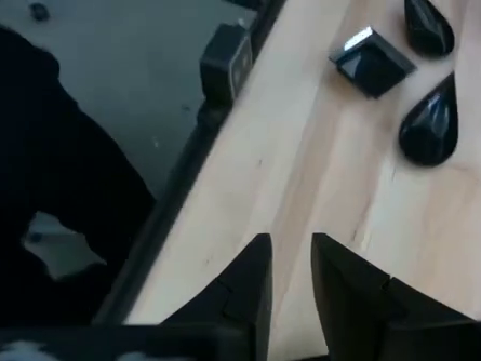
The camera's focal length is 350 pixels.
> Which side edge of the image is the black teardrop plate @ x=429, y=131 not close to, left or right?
left
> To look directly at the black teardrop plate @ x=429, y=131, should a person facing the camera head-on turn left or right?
left
